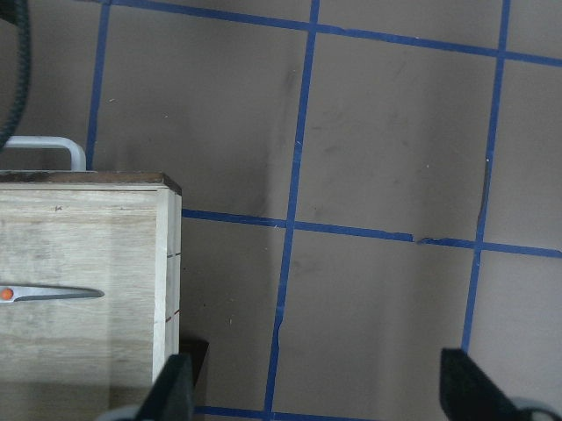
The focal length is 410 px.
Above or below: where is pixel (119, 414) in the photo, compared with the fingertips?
below

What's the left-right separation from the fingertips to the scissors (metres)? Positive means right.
-0.25

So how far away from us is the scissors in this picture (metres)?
0.36

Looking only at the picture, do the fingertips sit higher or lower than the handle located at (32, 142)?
lower

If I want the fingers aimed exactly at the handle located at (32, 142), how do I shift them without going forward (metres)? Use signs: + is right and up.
(-0.22, 0.10)

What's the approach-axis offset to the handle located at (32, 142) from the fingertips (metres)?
0.19

